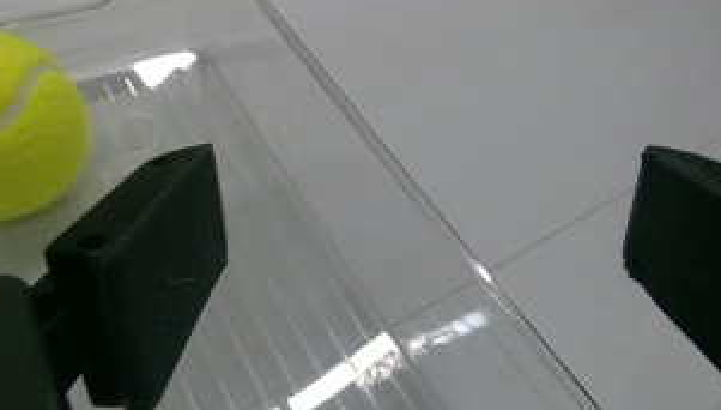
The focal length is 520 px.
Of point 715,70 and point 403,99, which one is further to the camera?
point 715,70

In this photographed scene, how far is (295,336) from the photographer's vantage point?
0.613 feet

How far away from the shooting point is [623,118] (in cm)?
28.6

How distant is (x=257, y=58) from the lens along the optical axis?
281 millimetres

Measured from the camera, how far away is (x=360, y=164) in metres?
0.242

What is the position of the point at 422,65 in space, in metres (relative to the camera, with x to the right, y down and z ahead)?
(0.035, -0.078, 0.293)

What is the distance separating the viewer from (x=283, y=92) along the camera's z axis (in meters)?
0.267

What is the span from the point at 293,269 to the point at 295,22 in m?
0.165

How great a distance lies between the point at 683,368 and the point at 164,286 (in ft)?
0.663

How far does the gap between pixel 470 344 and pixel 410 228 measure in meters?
0.055

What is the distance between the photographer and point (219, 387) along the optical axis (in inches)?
6.82

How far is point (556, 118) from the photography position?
0.279 meters

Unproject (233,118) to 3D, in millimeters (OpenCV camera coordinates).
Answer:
(-60, -41, 252)

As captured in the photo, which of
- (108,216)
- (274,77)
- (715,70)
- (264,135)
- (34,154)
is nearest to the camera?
(108,216)

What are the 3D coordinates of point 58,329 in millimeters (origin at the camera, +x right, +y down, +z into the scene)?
(-40, 17, 71)

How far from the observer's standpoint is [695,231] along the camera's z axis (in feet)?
0.264

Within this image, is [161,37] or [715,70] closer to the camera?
[161,37]

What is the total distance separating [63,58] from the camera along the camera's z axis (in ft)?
0.877

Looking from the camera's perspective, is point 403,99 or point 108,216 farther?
point 403,99

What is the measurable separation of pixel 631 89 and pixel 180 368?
28.5 cm

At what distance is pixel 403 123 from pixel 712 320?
7.74 inches

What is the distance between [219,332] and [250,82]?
0.446 ft

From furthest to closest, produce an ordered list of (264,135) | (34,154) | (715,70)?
(715,70)
(264,135)
(34,154)
